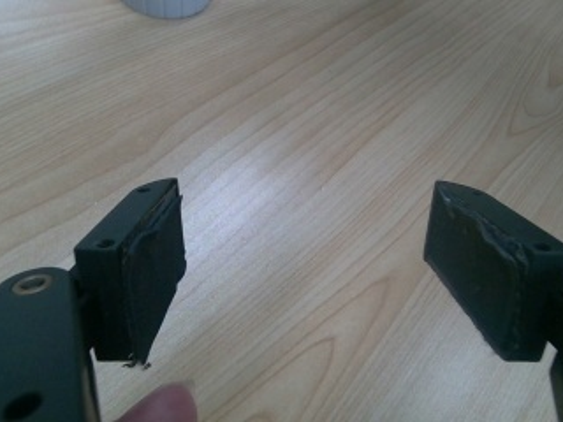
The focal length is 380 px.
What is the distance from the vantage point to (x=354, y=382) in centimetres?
15.7

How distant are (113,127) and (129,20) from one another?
0.252 ft

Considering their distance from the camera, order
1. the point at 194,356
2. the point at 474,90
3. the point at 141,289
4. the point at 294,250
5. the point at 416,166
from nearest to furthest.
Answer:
the point at 141,289 < the point at 194,356 < the point at 294,250 < the point at 416,166 < the point at 474,90

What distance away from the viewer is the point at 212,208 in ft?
0.585

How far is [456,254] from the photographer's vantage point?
9.4cm

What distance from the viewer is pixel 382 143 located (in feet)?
0.713

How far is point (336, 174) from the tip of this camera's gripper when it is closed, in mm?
98

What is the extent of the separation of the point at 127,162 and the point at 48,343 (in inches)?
5.28

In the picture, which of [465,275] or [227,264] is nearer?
[465,275]

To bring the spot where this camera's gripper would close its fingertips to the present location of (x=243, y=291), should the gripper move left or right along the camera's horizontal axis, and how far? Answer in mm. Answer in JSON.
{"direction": "left", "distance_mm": 21}

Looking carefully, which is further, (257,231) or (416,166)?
(416,166)

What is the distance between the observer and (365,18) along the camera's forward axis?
265 mm

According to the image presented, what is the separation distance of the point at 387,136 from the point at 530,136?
10.4 centimetres

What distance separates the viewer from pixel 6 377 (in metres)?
0.052

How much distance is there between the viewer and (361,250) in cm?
18.5

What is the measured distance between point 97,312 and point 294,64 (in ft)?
0.640

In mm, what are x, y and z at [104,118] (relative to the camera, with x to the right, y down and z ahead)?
(-87, -45, 188)

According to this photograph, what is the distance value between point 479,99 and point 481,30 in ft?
0.248

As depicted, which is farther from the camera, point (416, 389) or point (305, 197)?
point (305, 197)

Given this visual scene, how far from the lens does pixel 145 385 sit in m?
0.142

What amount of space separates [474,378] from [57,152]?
21.4 centimetres

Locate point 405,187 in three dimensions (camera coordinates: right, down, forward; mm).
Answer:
(67, -13, 207)

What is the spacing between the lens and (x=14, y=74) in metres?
0.188

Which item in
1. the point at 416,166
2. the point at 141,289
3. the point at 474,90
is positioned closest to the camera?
the point at 141,289

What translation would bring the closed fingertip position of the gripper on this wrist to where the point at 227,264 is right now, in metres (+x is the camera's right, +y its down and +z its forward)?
(-0.028, 0.028, 0.061)

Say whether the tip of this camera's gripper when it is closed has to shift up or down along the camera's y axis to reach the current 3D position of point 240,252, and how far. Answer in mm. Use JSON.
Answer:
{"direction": "down", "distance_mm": 23}

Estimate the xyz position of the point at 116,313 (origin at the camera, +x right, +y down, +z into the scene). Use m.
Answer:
(-0.033, 0.021, 0.076)
